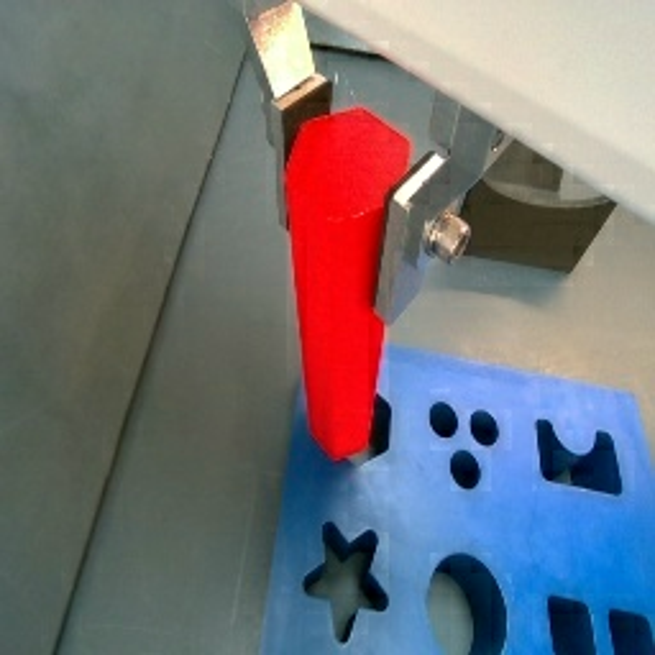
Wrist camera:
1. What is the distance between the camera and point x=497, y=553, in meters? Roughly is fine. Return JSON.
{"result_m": 0.23}
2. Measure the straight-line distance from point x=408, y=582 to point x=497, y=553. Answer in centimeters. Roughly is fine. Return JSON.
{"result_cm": 5}
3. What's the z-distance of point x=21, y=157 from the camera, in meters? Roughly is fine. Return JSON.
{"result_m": 0.26}
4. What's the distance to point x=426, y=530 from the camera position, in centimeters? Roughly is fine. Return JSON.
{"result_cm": 23}
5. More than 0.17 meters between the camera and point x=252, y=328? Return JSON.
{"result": true}
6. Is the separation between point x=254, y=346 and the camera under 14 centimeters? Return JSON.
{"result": false}
